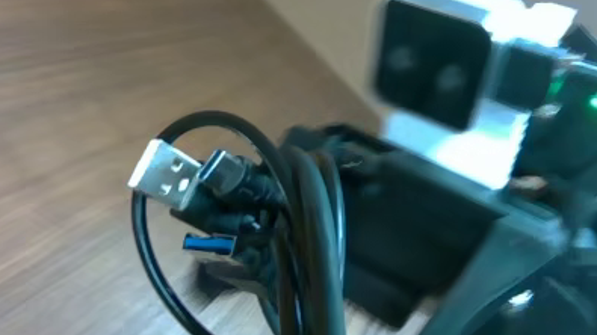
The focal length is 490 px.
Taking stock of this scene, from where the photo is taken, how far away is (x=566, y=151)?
221 millimetres

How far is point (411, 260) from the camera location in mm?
189

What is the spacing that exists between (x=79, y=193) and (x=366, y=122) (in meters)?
0.511

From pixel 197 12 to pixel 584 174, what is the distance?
565mm

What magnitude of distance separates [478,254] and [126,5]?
0.547 m

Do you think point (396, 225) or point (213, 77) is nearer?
point (396, 225)

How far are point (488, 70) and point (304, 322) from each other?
0.383 feet

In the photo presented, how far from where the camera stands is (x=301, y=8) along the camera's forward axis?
2.735ft

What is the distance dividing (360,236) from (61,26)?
424mm

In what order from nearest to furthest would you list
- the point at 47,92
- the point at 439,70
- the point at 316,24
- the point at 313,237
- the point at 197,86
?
the point at 313,237 < the point at 439,70 < the point at 47,92 < the point at 197,86 < the point at 316,24

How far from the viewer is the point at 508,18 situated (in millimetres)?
153

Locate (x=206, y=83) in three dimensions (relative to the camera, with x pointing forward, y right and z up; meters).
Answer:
(0.585, -0.108, 0.098)

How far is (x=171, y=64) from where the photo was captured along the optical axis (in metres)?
0.566

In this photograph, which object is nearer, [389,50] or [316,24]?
[389,50]

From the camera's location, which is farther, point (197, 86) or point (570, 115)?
point (197, 86)

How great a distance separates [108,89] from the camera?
0.477 meters

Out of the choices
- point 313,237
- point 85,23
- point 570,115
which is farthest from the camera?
point 85,23

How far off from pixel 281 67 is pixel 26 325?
51.4cm

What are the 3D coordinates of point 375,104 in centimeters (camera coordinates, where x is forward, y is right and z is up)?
(85.1, 13.4, 10.8)

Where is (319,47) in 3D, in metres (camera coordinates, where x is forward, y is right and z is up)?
(0.847, 0.037, 0.204)

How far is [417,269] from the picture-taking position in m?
0.189

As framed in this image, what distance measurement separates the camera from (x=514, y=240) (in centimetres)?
15.4

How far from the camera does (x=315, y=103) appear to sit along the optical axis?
726mm
